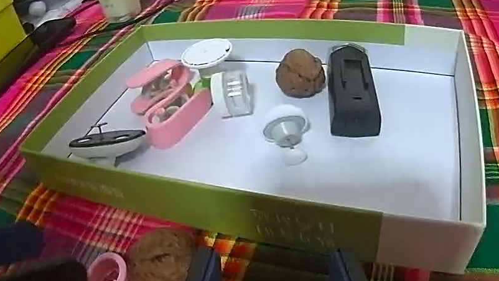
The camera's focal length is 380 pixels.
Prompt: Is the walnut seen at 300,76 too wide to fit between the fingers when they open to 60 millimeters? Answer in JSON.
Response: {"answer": false}

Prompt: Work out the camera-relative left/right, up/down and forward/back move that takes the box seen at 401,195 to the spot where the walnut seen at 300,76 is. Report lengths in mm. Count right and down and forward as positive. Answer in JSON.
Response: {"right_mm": -44, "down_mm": -65, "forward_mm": 46}

